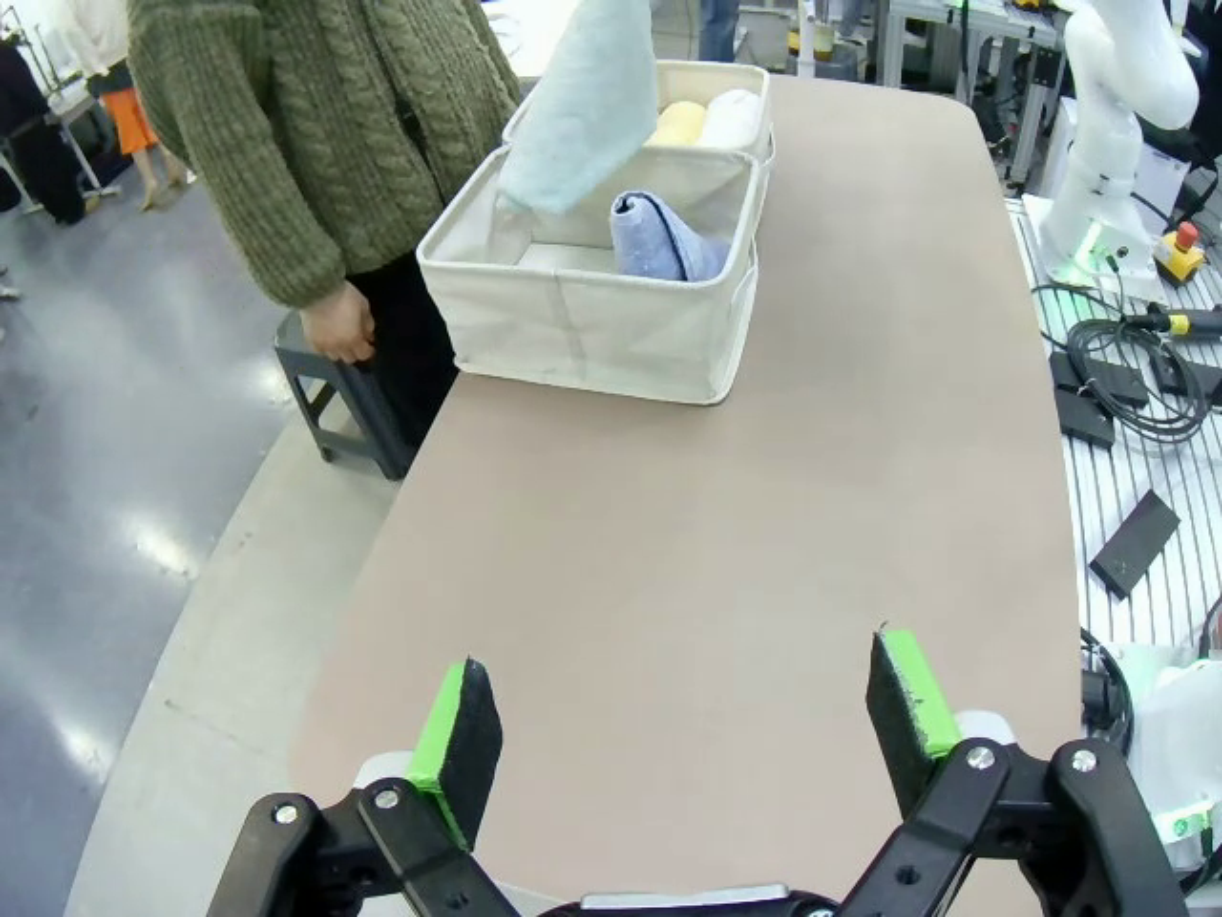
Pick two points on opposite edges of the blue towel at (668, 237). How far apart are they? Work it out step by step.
Real size: about 5.7 cm
Edges: (663, 279), (672, 211)
Apparent size = sqrt((672 - 663)^2 + (279 - 211)^2) = 69 px
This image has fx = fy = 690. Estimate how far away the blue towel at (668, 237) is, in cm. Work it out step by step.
Depth = focal length * real size / apparent size = 690 * 5.7 / 69 = 57.0 cm
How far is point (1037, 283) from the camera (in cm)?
88.4
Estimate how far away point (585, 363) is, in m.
0.619
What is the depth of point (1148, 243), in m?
0.822
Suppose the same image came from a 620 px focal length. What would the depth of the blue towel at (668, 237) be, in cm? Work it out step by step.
Depth = focal length * real size / apparent size = 620 * 5.7 / 69 = 51.2 cm
